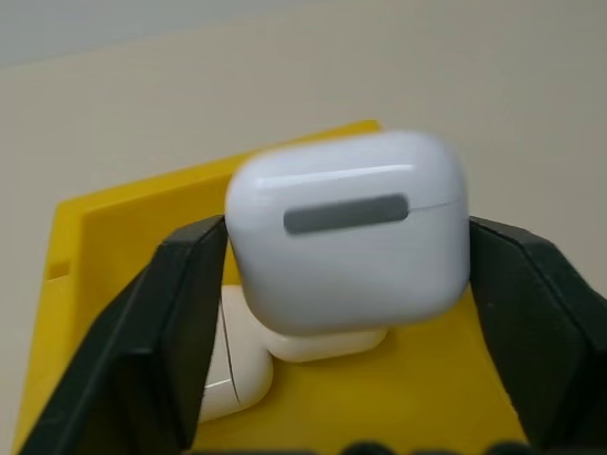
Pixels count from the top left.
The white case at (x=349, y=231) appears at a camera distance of 8.6 cm.
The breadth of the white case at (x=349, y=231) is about 4.7 cm.
